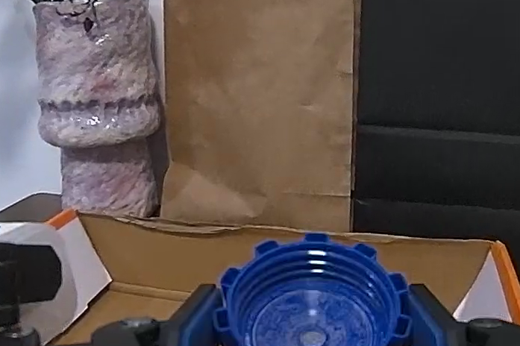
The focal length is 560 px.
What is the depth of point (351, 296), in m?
0.15
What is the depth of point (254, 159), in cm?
52.8
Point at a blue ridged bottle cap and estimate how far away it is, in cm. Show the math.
Position in the image: (312, 316)
Edges: (217, 338), (407, 304)
Size in the image = √((407 - 217)² + (338 - 304)²) = 193 px
True size ≈ 4.6 cm
Distance = focal length · true size / size in the image = 560 · 4.6 / 193 = 13.3 cm
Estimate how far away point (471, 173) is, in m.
0.44
